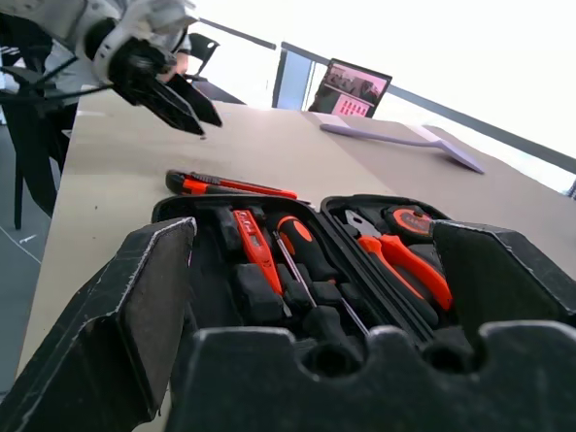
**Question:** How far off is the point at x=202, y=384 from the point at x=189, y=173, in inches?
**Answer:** Somewhere around 13.9 inches.

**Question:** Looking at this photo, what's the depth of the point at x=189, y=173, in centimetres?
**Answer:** 38.2 centimetres.

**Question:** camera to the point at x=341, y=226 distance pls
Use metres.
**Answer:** Around 0.331 metres.

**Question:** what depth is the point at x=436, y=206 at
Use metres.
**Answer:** 0.499 metres from the camera.

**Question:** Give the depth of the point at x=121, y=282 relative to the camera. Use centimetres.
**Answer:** 6.3 centimetres.

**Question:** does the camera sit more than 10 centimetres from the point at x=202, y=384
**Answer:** No

